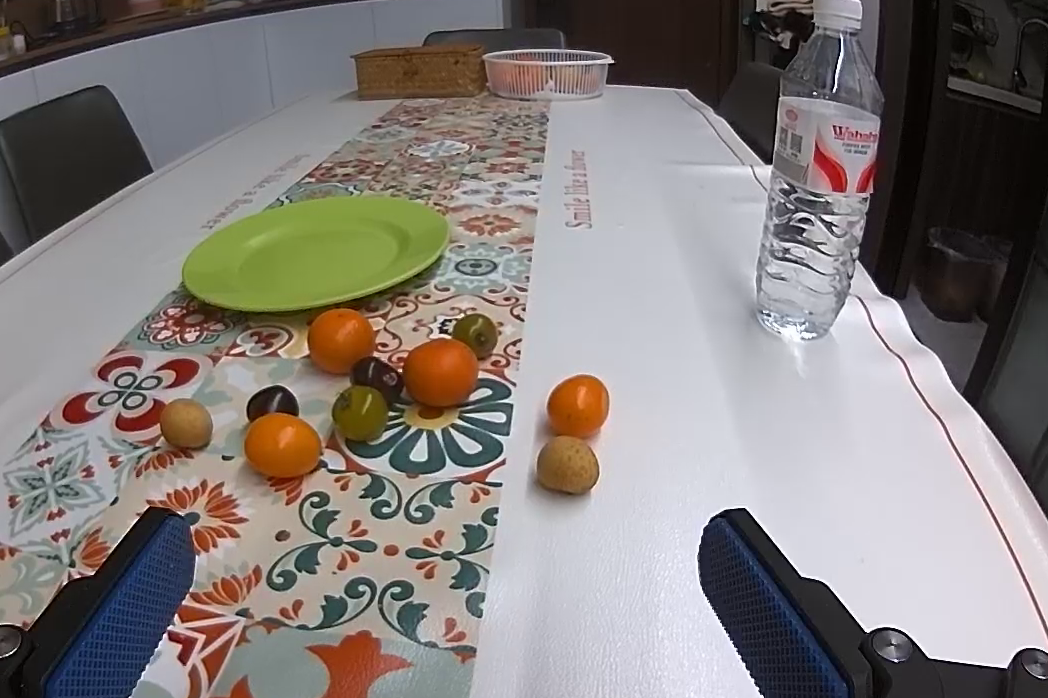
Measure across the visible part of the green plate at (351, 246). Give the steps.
Actual size ~ 21.7 cm
Edge pixels: (183, 276), (448, 229)
Apparent size = sqrt((448 - 183)**2 + (276 - 229)**2) = 269 px
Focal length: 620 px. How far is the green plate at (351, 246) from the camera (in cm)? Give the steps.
Distance = focal length * actual size / apparent size = 620 * 21.7 / 269 = 50.0 cm
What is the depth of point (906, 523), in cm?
22.4
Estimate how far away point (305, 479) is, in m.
0.287
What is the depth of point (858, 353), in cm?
34.7
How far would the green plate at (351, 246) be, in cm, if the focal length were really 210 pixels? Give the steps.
Distance = focal length * actual size / apparent size = 210 * 21.7 / 269 = 16.9 cm
